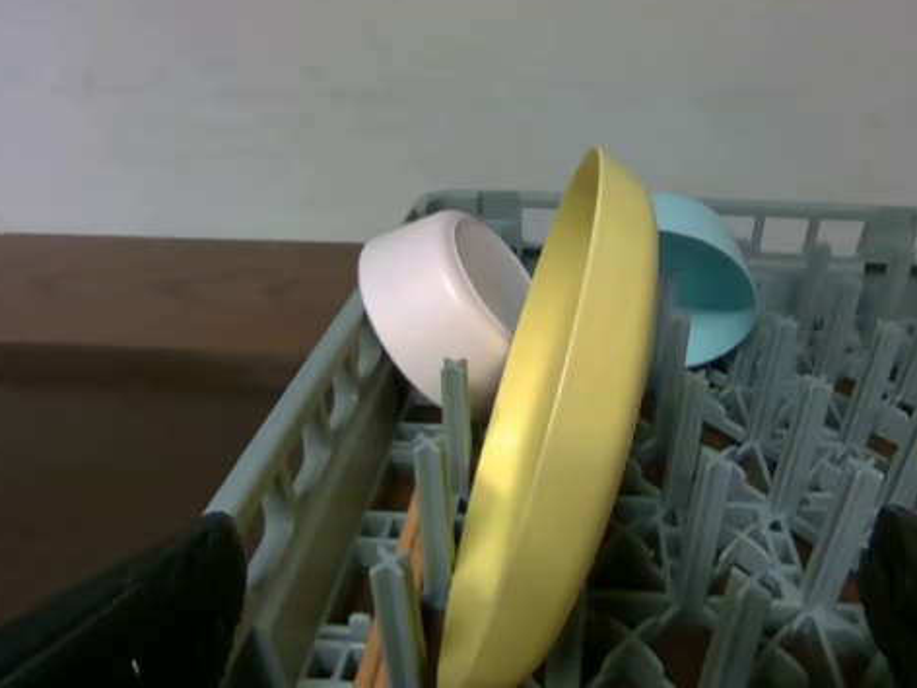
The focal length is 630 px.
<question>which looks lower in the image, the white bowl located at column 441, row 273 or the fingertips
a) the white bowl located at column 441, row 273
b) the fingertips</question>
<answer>b) the fingertips</answer>
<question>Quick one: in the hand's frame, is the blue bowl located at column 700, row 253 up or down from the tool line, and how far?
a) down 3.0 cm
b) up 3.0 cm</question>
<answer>a) down 3.0 cm</answer>
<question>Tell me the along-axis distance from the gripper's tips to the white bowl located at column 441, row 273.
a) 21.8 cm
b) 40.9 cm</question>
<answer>a) 21.8 cm</answer>
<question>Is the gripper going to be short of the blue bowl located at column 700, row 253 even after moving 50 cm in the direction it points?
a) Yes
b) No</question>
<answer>b) No</answer>
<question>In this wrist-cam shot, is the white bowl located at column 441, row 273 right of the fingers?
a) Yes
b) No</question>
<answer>b) No</answer>
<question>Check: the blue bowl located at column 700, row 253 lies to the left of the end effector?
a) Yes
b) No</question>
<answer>b) No</answer>
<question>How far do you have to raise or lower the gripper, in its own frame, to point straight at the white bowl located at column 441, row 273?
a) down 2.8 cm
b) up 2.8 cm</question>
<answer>a) down 2.8 cm</answer>
